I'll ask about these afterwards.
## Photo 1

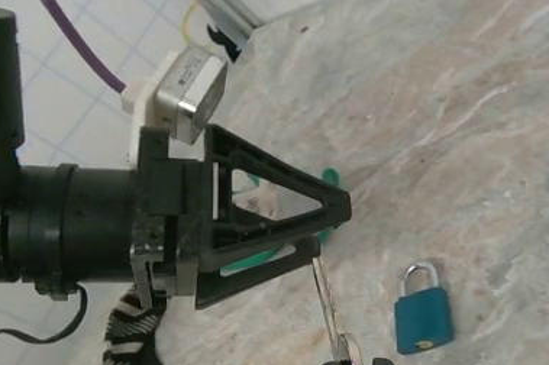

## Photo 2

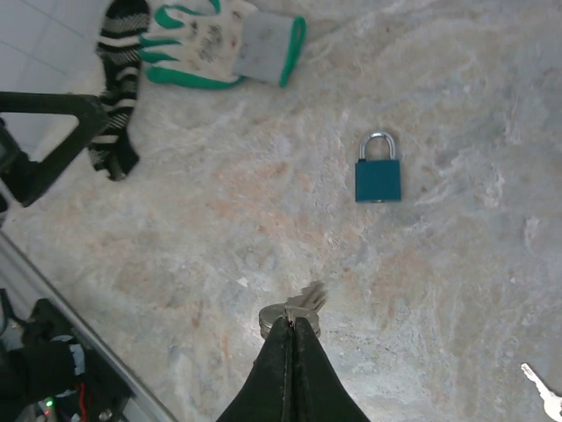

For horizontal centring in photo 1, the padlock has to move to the left.
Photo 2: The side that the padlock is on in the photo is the right.
